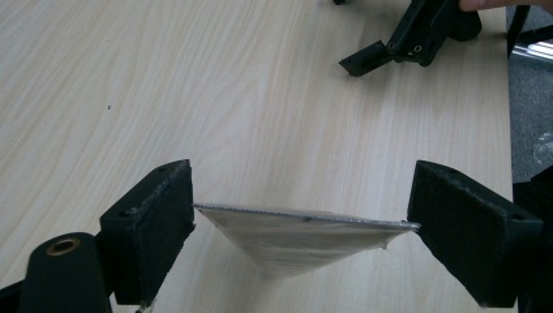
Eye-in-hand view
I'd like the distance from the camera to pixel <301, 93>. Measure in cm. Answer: From the lens, pixel <301, 93> is about 26.3 centimeters away.
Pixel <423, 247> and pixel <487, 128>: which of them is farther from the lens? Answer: Of pixel <423, 247> and pixel <487, 128>, the camera is farther from pixel <487, 128>.
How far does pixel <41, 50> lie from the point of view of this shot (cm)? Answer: Seen from the camera, pixel <41, 50> lies at a depth of 27.0 centimeters.
